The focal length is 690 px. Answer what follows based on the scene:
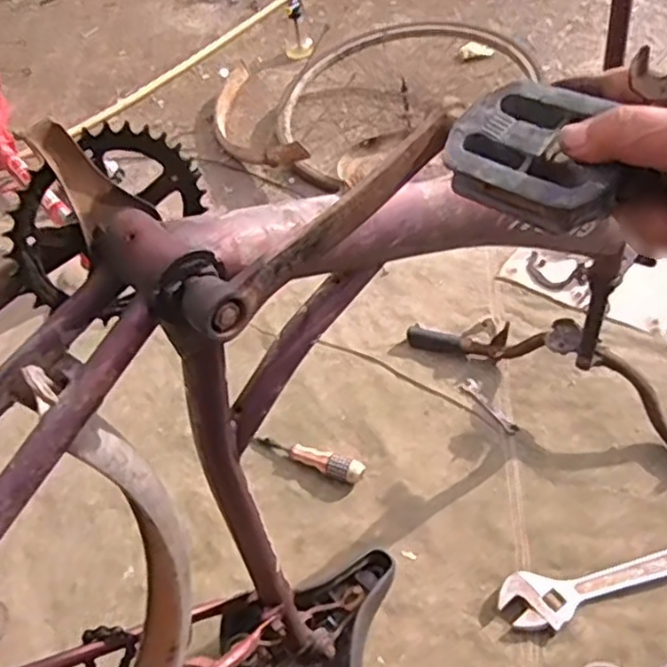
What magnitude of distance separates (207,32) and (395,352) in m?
1.423

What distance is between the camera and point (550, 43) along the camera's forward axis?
6.355ft

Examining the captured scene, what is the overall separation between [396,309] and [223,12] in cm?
142.1

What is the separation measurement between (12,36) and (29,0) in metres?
0.422

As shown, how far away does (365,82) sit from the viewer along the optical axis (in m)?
1.786

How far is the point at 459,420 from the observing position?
104.9 cm

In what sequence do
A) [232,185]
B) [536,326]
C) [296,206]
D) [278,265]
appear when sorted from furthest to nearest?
[232,185], [536,326], [296,206], [278,265]

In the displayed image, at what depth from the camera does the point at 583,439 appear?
1.007 meters

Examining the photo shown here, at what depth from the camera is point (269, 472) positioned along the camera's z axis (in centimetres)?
101.1

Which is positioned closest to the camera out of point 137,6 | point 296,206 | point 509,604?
point 296,206

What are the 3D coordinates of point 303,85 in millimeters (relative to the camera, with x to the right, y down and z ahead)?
(-74, -620, 1736)

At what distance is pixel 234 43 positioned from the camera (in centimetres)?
204.9

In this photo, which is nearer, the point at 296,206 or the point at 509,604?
the point at 296,206

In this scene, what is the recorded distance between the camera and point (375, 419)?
1.067 metres

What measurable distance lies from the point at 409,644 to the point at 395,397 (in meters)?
0.373

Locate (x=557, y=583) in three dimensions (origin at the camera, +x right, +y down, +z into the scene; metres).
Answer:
(0.280, 0.312, 0.868)

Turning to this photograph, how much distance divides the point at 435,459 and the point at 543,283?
410 millimetres

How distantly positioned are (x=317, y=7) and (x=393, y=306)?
4.265 ft

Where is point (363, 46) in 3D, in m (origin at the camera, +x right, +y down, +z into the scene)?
(0.077, -0.739, 1.789)

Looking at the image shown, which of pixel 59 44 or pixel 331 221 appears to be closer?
pixel 331 221

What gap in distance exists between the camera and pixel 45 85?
6.129 ft

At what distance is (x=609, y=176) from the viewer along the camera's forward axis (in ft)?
1.027

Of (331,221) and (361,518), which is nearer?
(331,221)
